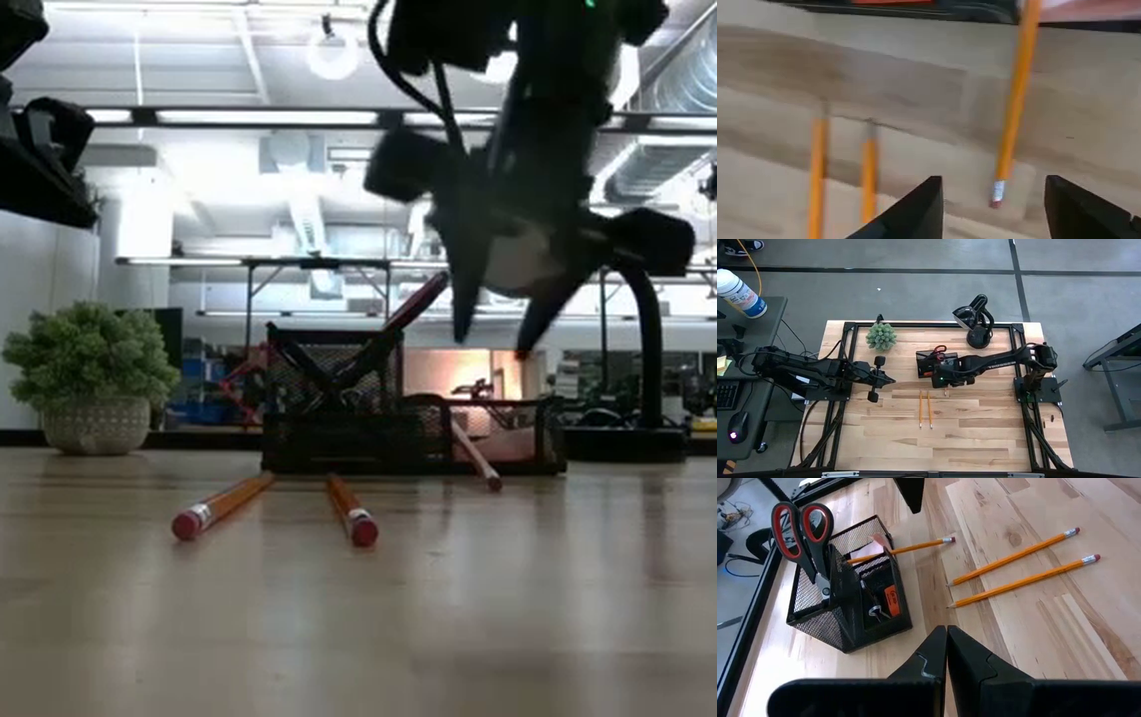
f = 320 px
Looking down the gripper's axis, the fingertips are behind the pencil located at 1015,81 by 8 cm.
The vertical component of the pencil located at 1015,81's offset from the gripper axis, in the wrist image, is 2 cm up.
